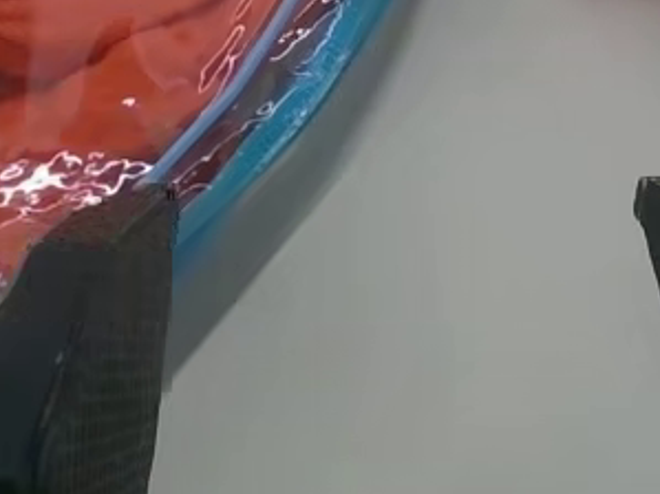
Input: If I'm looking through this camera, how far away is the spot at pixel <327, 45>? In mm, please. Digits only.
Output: 222
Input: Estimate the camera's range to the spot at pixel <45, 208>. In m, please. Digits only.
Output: 0.203
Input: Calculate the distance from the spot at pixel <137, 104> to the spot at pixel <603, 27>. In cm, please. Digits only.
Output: 12.2
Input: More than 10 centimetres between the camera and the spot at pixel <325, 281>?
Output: yes
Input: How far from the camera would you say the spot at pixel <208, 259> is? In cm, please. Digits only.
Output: 22.4
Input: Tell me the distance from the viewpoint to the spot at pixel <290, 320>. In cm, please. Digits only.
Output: 21.3
